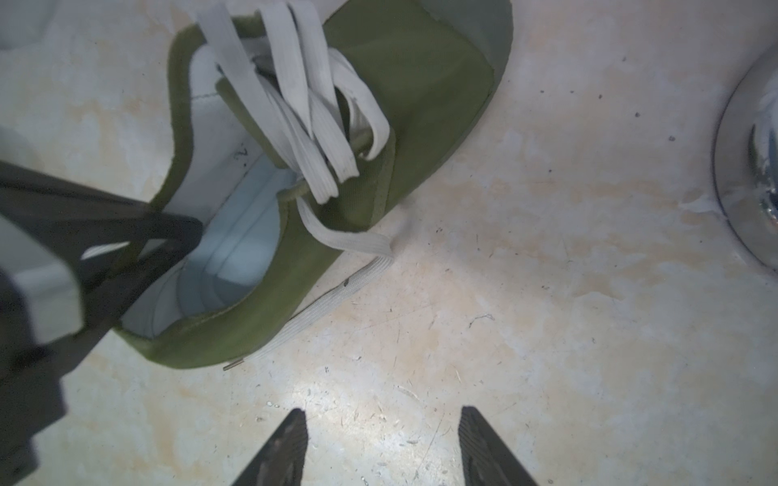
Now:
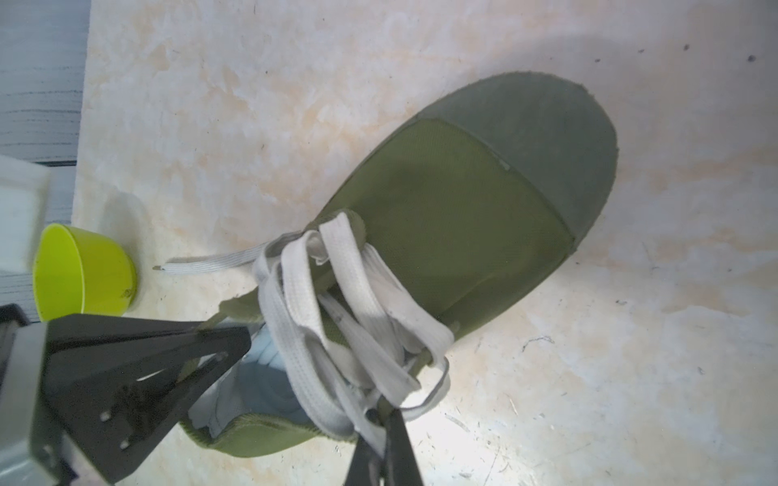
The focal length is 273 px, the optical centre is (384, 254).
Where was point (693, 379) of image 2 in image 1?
[588, 346]
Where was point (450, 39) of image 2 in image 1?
hidden
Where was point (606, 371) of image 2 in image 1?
[531, 343]
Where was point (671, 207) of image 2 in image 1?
[583, 215]
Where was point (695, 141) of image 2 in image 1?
[601, 168]
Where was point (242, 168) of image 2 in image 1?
hidden
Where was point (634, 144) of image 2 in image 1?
[563, 163]
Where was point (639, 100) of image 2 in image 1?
[568, 130]
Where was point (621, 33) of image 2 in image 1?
[560, 75]
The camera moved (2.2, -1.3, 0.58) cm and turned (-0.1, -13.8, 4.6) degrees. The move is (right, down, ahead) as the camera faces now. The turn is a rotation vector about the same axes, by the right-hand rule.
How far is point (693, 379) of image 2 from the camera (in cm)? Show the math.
Same point in image 1: (588, 346)
Lens distortion: small, but non-square pixels can throw off triangulation
Depth ~ 12.6 cm
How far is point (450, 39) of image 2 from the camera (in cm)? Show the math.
Same point in image 1: hidden, so can't triangulate
Depth ~ 16.4 cm
